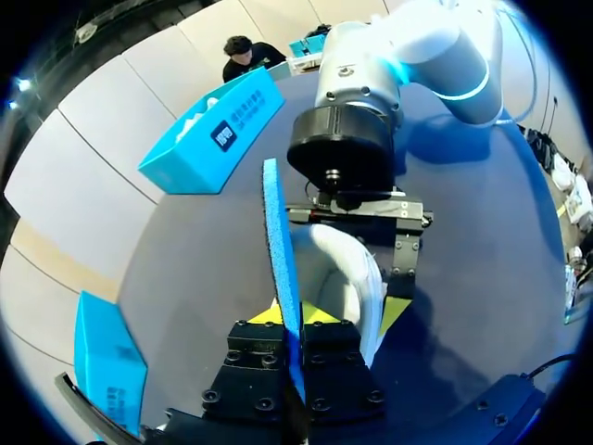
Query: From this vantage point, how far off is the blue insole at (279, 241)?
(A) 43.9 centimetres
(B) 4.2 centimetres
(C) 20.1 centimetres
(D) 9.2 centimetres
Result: D
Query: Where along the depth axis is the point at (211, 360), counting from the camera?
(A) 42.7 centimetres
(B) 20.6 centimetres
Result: B
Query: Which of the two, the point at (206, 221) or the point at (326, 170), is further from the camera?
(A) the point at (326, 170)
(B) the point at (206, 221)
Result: B
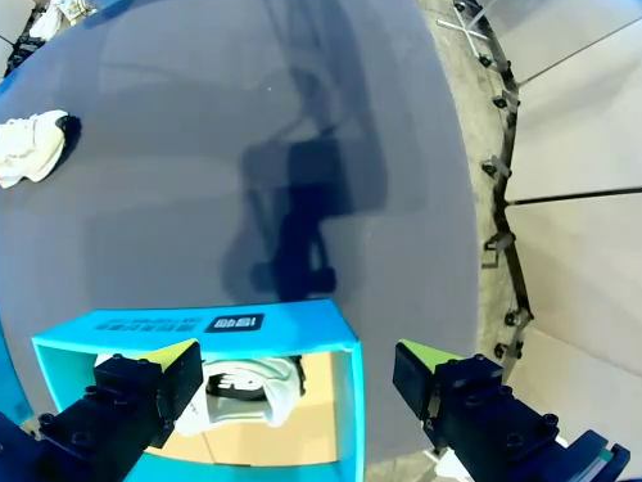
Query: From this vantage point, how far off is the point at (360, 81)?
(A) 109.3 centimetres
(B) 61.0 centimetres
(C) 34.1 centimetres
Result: C
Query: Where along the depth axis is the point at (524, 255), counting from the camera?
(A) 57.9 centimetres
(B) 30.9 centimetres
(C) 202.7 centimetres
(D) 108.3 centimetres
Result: D
